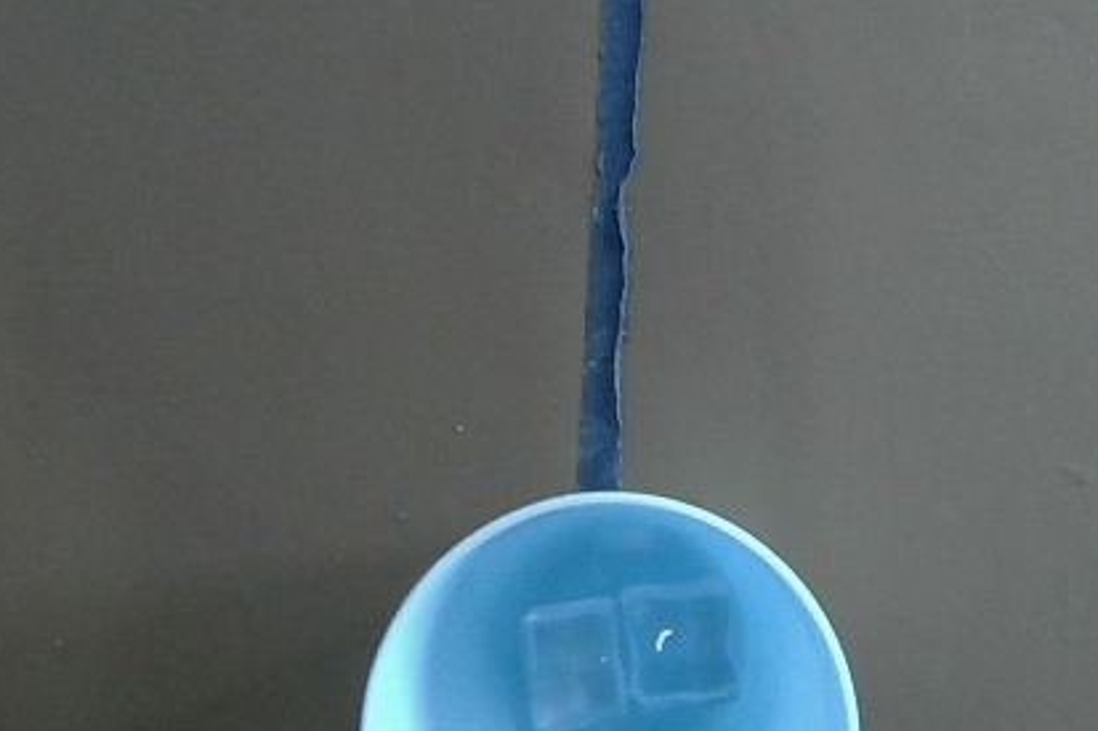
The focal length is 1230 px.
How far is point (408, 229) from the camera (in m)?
0.271
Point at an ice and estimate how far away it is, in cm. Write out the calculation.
Pixel: (572, 663)
Endpoints: (567, 601), (579, 730)
Size in pixels = √((579 − 567)² + (730 − 601)²) = 130 px
Actual size ≈ 2.6 cm
Distance from the camera = focal length × actual size / size in pixels = 1230 × 2.6 / 130 = 24.6 cm
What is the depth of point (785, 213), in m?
0.271
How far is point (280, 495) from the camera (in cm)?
26.9
